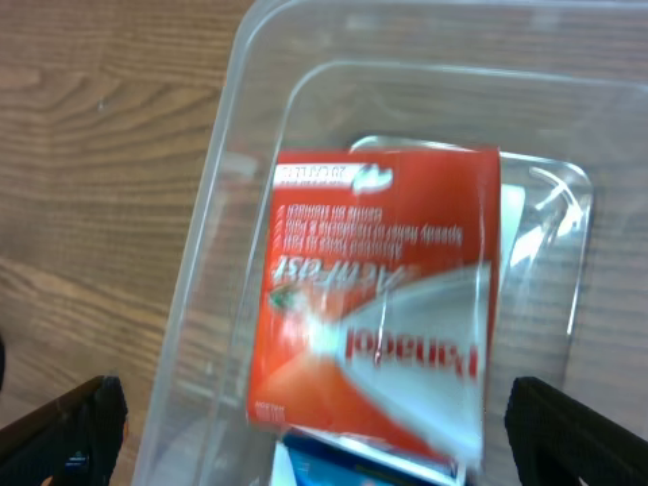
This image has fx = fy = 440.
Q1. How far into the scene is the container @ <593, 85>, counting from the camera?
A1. 7.4 inches

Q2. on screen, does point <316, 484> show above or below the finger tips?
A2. below

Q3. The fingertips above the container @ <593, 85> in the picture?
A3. no

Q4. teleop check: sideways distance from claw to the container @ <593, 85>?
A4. 4.8 inches right

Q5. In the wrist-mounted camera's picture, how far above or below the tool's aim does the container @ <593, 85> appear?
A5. 2.1 inches up

